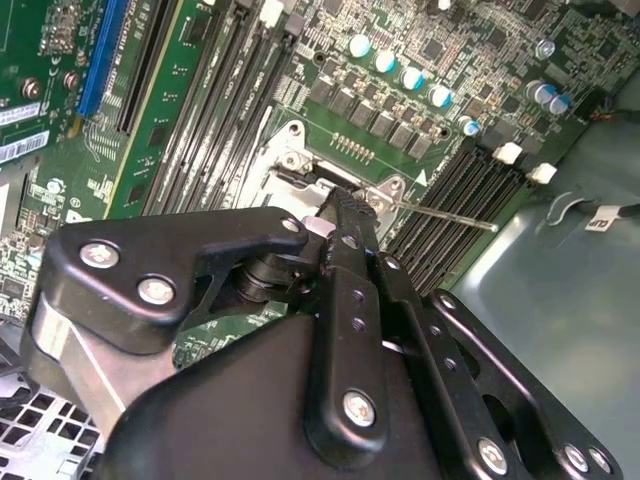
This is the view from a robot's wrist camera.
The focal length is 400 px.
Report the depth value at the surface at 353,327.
The surface at 353,327 sits about 8.1 centimetres away.
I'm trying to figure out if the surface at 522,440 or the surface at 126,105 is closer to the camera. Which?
It's the surface at 522,440.
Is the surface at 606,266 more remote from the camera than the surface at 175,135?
no
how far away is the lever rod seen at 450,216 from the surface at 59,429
~28.8 centimetres
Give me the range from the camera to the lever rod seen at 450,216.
Approximately 19.9 centimetres.
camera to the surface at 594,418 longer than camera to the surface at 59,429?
no
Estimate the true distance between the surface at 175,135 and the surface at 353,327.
Best guess: 14.1 centimetres.
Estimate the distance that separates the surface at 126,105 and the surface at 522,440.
Roughly 18.7 centimetres in a straight line.
